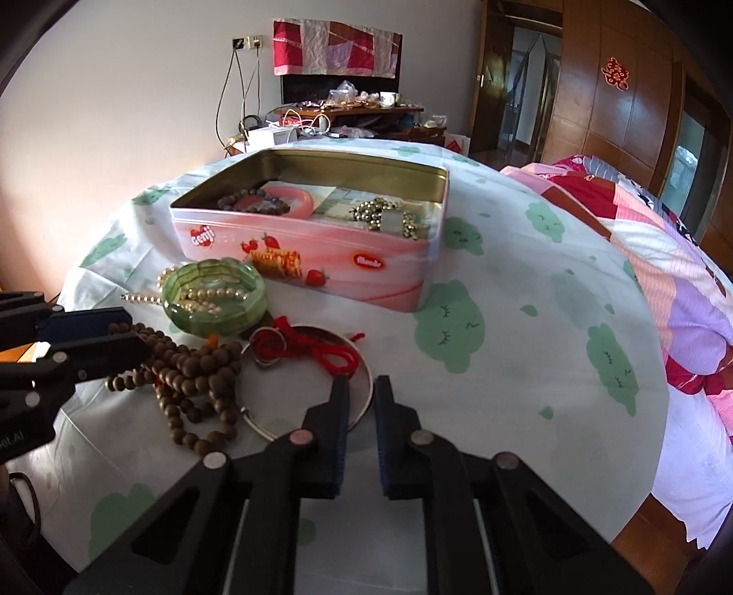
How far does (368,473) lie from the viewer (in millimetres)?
96

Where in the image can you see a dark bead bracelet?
(250, 202)

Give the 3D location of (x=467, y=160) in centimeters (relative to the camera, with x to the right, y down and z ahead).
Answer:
(17.2, -23.9, 37.2)

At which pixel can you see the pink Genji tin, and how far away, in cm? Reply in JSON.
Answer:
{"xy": [312, 256], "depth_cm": 15.6}

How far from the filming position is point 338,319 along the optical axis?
157 millimetres

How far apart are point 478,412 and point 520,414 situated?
0.023 meters

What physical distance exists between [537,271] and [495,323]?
0.080 m

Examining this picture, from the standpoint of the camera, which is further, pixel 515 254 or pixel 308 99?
pixel 308 99

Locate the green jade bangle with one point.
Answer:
(216,298)

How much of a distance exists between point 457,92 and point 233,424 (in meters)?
3.089

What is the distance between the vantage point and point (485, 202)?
0.269 metres

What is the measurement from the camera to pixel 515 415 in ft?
0.361

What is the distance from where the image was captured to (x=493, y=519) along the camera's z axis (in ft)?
0.167

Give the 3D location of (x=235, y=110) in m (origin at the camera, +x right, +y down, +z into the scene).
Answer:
(-0.657, -1.083, 1.110)

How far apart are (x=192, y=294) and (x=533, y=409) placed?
200mm

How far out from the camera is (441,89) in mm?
1861

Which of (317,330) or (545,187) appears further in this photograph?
(545,187)

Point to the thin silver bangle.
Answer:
(312, 380)

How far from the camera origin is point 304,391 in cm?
12.5

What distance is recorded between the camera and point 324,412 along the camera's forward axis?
0.298ft

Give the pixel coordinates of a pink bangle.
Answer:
(293, 202)

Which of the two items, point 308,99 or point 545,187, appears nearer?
point 545,187

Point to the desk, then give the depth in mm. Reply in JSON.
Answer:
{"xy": [504, 330], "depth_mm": 148}
